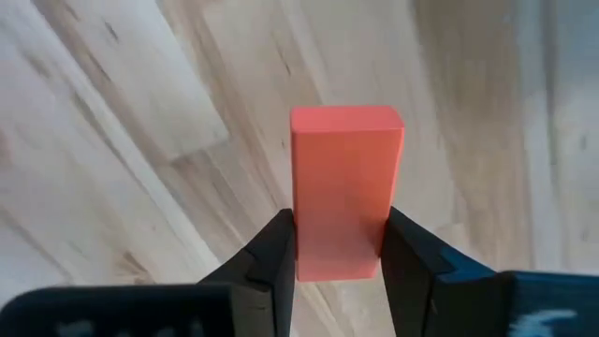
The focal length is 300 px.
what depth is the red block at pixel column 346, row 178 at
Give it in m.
Maybe 0.079 m.
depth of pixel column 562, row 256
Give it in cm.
Roughly 16.7 cm.
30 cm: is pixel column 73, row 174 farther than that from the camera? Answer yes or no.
No.
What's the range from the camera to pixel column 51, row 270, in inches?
Pixel column 51, row 270 sits about 7.1 in away.
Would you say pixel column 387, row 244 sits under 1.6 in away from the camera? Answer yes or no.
No.
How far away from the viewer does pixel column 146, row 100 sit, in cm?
Roughly 13.4 cm.
